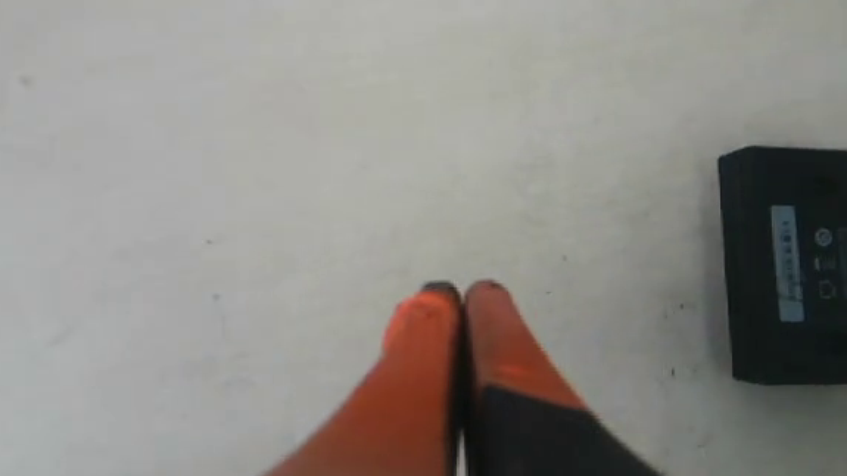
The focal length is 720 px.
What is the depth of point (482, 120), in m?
0.279
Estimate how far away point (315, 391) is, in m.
0.250
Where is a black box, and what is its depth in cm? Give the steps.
Location: (806, 239)
Endpoints: (801, 149), (818, 384)
Span in pixels = √((818 - 801)² + (384 - 149)²) = 236 px
Physical span ≈ 8.3 cm
Depth = focal length · physical span / span in pixels = 720 · 8.3 / 236 = 25.3 cm
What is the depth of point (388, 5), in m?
0.282
